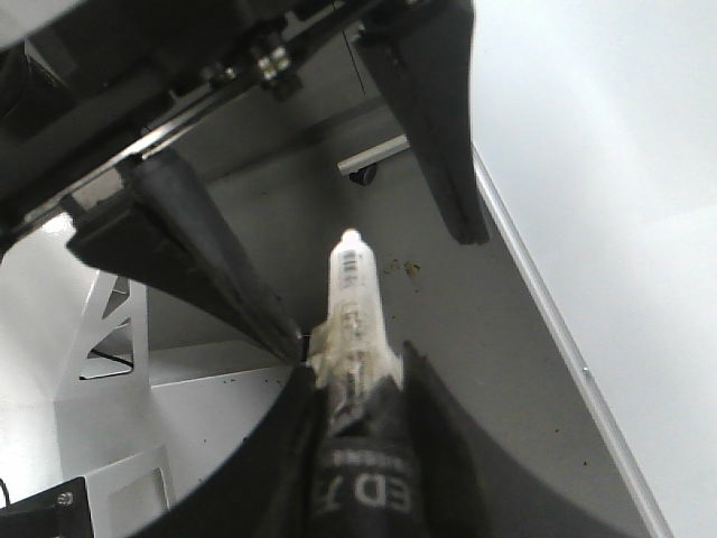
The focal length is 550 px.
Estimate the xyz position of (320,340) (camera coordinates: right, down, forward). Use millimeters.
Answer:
(-8, 19, 128)

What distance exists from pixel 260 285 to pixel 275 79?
5.9 centimetres

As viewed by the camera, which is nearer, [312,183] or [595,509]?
[595,509]

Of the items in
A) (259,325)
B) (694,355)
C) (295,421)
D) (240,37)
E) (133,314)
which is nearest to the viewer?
(295,421)

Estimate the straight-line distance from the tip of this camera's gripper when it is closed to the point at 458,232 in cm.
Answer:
7.1

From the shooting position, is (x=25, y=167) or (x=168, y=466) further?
(x=168, y=466)

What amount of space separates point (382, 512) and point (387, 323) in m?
1.08

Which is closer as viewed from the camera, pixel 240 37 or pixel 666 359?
pixel 240 37

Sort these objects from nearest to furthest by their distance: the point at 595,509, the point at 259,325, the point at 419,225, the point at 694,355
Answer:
the point at 259,325
the point at 694,355
the point at 595,509
the point at 419,225

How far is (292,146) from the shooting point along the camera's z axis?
1324mm

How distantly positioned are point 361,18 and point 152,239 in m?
0.08

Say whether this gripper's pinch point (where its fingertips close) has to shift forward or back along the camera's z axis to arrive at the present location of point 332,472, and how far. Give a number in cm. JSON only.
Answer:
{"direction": "back", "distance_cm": 4.3}

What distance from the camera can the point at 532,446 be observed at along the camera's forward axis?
3.229ft

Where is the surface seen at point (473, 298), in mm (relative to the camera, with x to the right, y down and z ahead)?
(237, 85, 1106)

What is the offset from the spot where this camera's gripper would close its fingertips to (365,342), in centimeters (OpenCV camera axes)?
(-0.1, -1.3, 0.3)

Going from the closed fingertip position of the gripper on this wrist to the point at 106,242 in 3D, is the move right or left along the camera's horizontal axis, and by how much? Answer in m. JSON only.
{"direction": "left", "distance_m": 0.066}

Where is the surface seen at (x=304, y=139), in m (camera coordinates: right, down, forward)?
(-0.121, -0.278, 1.317)

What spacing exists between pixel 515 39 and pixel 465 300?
0.75 m

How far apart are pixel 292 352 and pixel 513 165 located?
0.32 m

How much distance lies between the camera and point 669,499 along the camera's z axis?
35.3 centimetres

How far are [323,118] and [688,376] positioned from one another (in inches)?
41.50

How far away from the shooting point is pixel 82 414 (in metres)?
0.51

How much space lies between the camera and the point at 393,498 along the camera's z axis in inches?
2.66

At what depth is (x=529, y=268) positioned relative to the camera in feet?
1.43

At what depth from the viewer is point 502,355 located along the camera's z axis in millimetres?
1052

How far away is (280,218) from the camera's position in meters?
1.29

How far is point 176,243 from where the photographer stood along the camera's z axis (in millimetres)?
144
